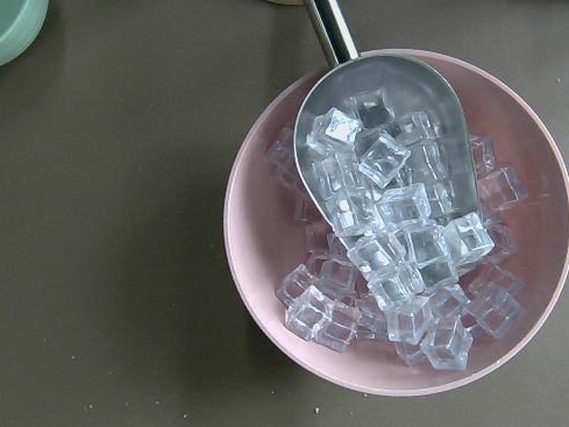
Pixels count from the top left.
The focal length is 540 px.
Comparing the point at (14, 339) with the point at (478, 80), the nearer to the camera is the point at (478, 80).
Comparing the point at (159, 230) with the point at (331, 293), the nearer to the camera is the point at (331, 293).
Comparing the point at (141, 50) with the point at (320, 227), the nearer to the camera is the point at (320, 227).
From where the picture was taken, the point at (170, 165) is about 16.7 inches away.
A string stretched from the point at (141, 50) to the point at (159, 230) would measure 5.7 inches.
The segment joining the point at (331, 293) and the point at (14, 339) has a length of 10.0 inches.
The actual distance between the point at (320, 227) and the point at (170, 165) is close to 5.2 inches.
